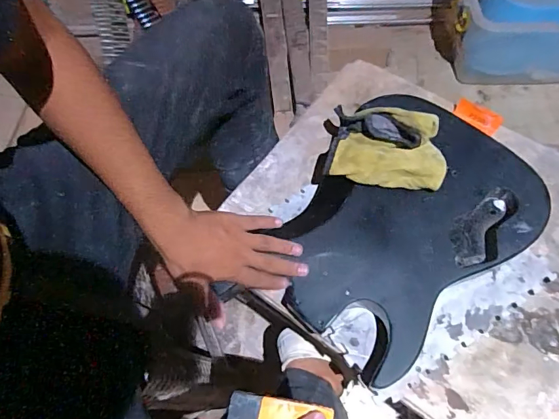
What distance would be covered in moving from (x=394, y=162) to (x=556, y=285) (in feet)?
0.920

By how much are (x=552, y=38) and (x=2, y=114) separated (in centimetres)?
153.3

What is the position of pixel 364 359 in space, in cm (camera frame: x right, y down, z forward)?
(10.9, 19.4, 54.6)

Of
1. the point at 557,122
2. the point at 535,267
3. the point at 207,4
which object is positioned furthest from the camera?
the point at 557,122

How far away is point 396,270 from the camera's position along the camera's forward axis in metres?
0.542

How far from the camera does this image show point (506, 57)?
3.676 ft

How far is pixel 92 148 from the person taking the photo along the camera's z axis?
0.405m

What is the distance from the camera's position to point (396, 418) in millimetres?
856

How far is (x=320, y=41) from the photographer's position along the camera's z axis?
1.191 m

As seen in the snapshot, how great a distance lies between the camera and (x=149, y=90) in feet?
1.627

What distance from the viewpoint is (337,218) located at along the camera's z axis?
22.90 inches

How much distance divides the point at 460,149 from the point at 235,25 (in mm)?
348

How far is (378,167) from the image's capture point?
22.13 inches

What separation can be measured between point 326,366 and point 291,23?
970 mm

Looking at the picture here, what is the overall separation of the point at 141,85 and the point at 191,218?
168 millimetres

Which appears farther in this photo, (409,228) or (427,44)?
(427,44)

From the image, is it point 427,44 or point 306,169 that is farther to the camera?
point 427,44

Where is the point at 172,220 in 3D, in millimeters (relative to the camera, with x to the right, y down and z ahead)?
(-117, 12, 463)

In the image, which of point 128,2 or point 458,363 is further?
point 128,2

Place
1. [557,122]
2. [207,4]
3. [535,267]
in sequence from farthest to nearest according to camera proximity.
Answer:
[557,122] > [535,267] > [207,4]

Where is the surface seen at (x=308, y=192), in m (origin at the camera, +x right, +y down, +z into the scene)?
(0.045, -0.027, 0.649)

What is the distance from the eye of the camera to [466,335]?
550 millimetres

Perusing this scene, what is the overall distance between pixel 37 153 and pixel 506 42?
1.110m
